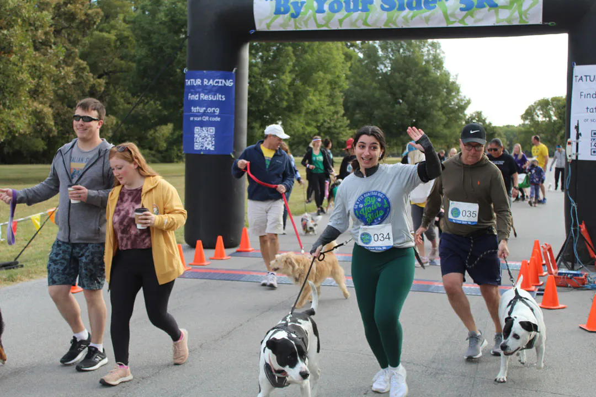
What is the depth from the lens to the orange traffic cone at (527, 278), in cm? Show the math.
Opposite edges: (522, 260), (531, 291)
Real size across the view ≈ 41.2 cm
Size in pixels = √((531 - 522)² + (291 - 260)²) = 32 px
Focal length ≈ 580 px
Depth = focal length · real size / size in pixels = 580 · 41.2 / 32 = 746.8 cm
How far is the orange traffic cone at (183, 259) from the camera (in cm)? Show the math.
Opposite edges: (177, 243), (188, 269)
Real size across the view ≈ 41.2 cm
Size in pixels = √((188 - 177)² + (269 - 243)²) = 28 px
Depth = focal length · real size / size in pixels = 580 · 41.2 / 28 = 853.4 cm
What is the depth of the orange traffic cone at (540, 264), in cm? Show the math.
Opposite edges: (534, 248), (542, 276)
Real size across the view ≈ 39.1 cm
Size in pixels = √((542 - 534)² + (276 - 248)²) = 29 px
Depth = focal length · real size / size in pixels = 580 · 39.1 / 29 = 782.0 cm
